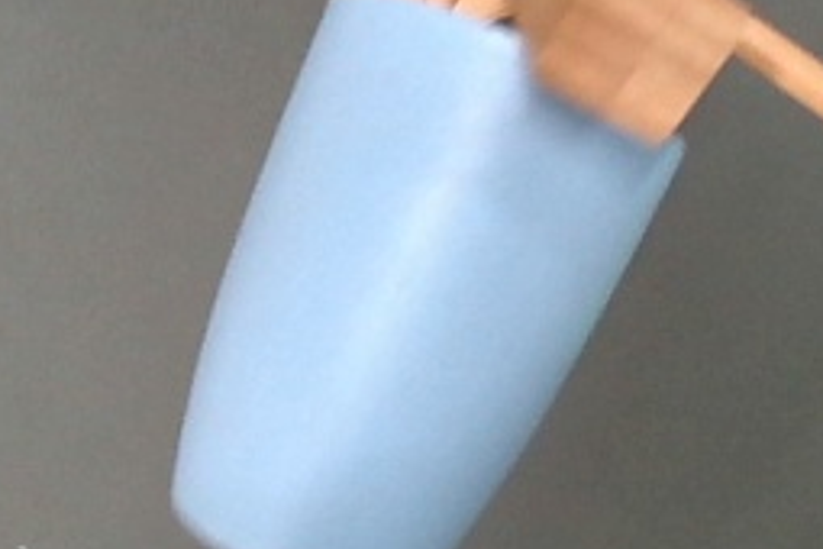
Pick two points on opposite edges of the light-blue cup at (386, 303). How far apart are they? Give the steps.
Real span ≈ 6.7 cm
Endpoints: (241, 230), (556, 388)
Apparent span = sqrt((556 - 241)^2 + (388 - 230)^2) = 352 px
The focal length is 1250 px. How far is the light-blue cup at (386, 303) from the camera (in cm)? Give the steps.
Distance from the camera = focal length * real span / apparent span = 1250 * 6.7 / 352 = 23.8 cm
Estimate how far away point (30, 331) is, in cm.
59.7
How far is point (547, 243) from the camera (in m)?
0.218
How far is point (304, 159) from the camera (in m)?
0.233
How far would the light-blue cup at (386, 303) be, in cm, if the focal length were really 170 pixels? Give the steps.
Distance from the camera = focal length * real span / apparent span = 170 * 6.7 / 352 = 3.2 cm
